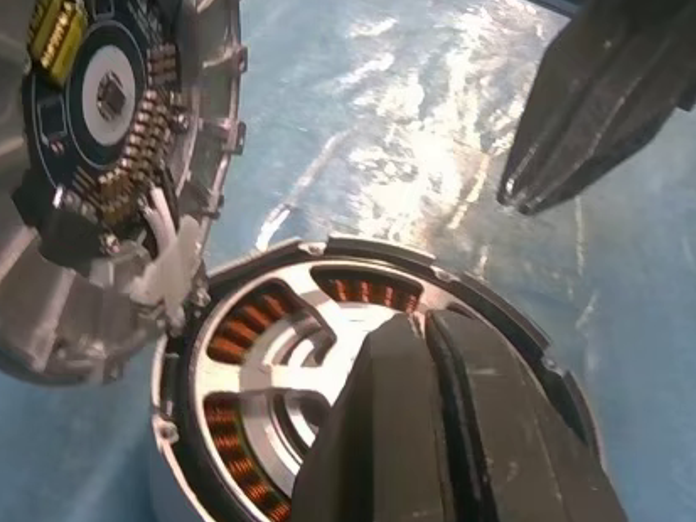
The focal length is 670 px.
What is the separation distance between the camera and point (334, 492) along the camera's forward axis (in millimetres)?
64

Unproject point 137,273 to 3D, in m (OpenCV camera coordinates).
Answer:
(-0.037, 0.002, 0.117)

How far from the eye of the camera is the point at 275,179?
0.24m

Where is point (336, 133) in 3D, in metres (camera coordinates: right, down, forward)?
(-0.005, -0.052, 0.275)

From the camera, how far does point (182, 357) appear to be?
0.419 feet

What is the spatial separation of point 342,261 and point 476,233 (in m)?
0.11

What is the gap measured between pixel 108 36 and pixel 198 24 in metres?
0.02

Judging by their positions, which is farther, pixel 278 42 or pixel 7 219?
pixel 278 42

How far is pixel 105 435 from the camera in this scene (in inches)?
5.88

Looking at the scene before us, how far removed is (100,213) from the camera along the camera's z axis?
0.11 metres

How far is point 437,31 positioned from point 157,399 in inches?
12.88

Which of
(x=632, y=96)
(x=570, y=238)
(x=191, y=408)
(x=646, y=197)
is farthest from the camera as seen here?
(x=646, y=197)

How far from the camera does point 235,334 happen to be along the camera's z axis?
0.445ft

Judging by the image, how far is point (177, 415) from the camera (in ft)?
0.40

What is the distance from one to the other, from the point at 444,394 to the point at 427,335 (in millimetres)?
14

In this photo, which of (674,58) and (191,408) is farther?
(674,58)

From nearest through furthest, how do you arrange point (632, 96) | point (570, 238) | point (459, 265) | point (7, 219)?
point (7, 219)
point (632, 96)
point (459, 265)
point (570, 238)

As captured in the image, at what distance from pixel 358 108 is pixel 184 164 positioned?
0.18 meters

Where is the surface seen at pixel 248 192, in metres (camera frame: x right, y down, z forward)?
(-0.034, -0.024, 0.231)

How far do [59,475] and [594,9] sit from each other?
165 mm

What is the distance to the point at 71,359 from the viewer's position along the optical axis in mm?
97

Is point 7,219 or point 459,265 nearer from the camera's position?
point 7,219

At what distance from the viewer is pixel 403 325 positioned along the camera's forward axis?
0.09 metres
